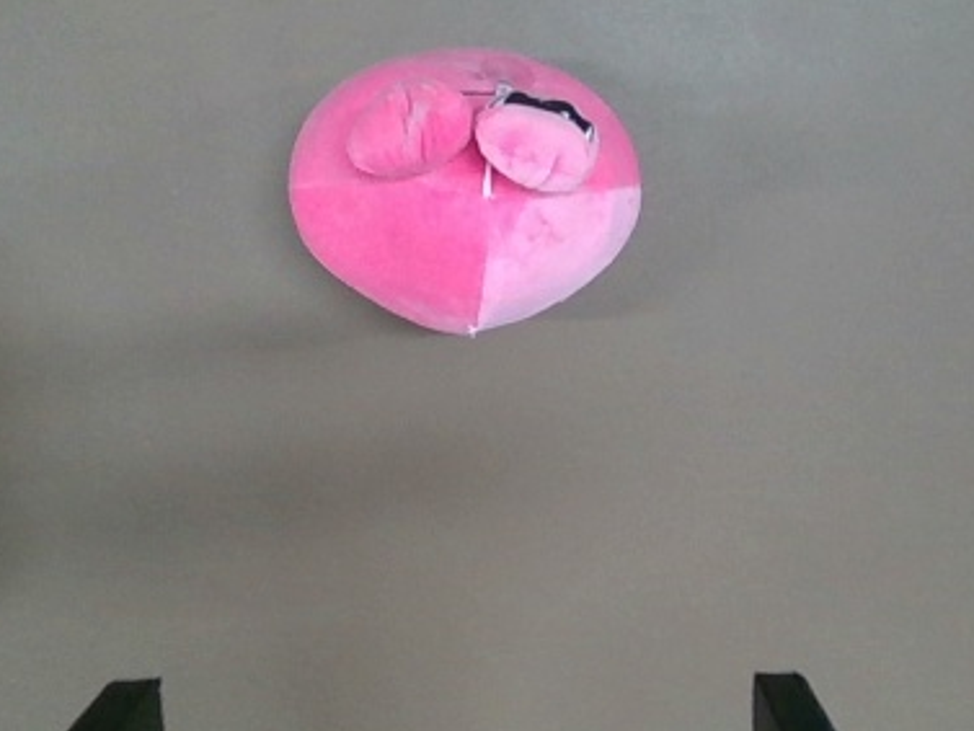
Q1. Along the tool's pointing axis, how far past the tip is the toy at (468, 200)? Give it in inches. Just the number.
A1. 12.2

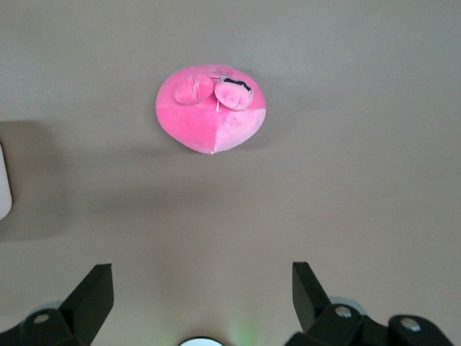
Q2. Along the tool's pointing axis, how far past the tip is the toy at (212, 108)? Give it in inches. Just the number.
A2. 11.6

